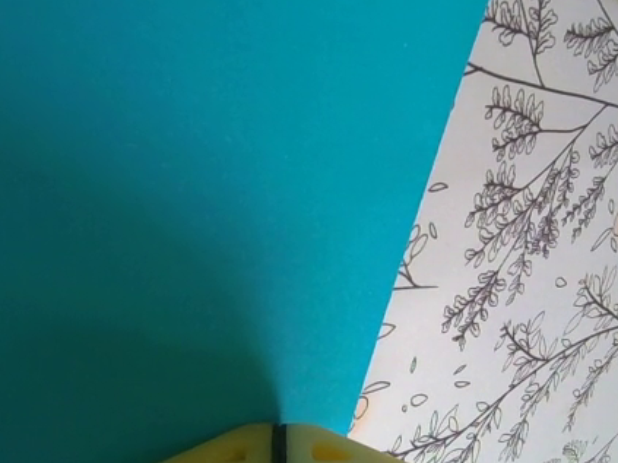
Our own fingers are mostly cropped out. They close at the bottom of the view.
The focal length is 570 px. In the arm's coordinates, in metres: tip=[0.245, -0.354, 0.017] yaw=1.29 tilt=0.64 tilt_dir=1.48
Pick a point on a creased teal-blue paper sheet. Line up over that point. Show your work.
Creased teal-blue paper sheet: pixel (119, 135)
Spot straight below the gripper: (272, 443)
Gap right in the picture ≈ -0.021 m
Gap up in the picture ≈ 0.054 m
Picture right, in the arm's axes = (cos(yaw), sin(yaw)) = (cos(1.29), sin(1.29)) = (0.277, 0.961)
Picture up, in the arm's axes = (-sin(yaw), cos(yaw)) = (-0.961, 0.277)
Move = gap right · picture right + gap up · picture up = -0.021 · (0.277, 0.961) + 0.054 · (-0.961, 0.277) = (-0.058, -0.005) m
New position = tip + move = (0.245, -0.354) + (-0.058, -0.005) = (0.187, -0.359) m
Length of the move = √((-0.058)² + (-0.005)²) = 0.058 m
Lined up before the move (within 0.02 m)? 0.058 ≥ 0.02, so no
